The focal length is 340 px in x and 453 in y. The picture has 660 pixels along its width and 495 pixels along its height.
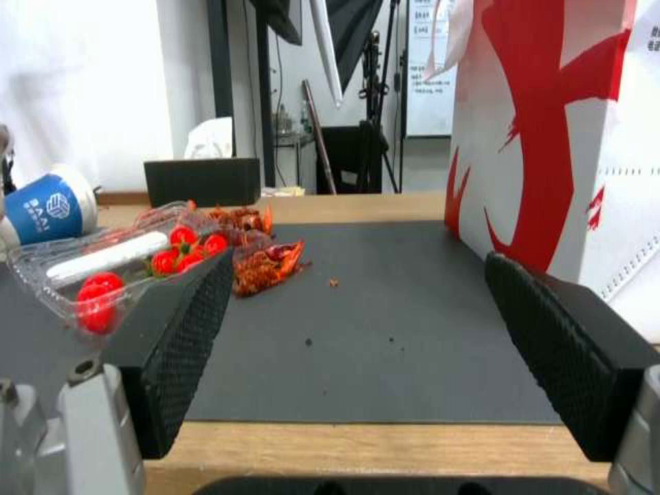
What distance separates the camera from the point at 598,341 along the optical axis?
80 millimetres

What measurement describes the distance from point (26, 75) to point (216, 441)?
98.1cm

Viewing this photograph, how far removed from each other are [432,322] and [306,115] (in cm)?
262.4

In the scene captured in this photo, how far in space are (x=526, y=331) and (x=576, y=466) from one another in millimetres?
98

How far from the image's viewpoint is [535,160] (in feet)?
0.876

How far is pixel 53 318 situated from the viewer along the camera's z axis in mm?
314

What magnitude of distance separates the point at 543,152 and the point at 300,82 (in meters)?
2.649

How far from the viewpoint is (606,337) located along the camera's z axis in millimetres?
81

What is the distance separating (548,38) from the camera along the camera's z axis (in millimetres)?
246

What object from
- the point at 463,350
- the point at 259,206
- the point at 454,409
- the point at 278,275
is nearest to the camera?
the point at 454,409

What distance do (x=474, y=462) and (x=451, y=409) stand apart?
32mm

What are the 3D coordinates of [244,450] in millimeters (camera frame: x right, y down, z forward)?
(-48, 84, 182)

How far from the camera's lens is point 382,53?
2.242 meters

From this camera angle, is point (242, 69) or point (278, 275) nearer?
point (278, 275)

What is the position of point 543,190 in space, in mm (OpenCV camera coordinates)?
(166, -33, 260)

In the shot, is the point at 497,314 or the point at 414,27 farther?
the point at 414,27

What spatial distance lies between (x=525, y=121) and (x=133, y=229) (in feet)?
1.551

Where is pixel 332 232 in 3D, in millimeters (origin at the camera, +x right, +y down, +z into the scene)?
(1, -17, 531)

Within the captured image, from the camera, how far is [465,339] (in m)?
0.258

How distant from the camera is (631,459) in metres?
0.075

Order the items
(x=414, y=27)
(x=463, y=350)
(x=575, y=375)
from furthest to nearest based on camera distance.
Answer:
(x=414, y=27)
(x=463, y=350)
(x=575, y=375)

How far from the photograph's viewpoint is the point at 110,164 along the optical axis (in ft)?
2.591

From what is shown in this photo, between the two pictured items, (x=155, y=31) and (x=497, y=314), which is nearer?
(x=497, y=314)
